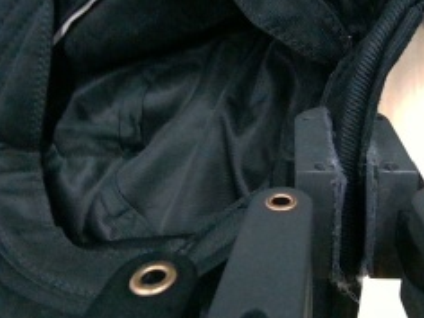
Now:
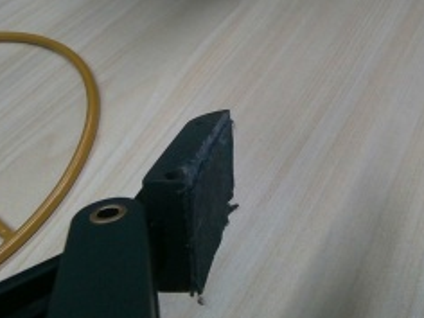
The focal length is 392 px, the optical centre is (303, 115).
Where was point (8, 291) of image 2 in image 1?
on the gripper
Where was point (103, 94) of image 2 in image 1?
out of view
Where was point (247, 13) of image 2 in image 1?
out of view
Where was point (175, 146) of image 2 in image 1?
on the gripper
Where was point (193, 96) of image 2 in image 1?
out of view
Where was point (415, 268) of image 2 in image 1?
out of view
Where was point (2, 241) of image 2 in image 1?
out of view
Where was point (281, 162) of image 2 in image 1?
out of view
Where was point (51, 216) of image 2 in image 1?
out of view
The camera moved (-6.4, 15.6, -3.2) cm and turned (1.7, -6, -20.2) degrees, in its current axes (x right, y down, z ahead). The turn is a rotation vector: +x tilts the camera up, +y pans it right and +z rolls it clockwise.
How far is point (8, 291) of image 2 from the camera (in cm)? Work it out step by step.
Match in image 1: it moves with the camera, so can't triangulate
Depth by eye ≈ 5.9 cm
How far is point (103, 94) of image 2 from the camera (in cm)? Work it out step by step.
Match in image 1: out of view, so can't triangulate
Depth by eye ≈ 20.0 cm
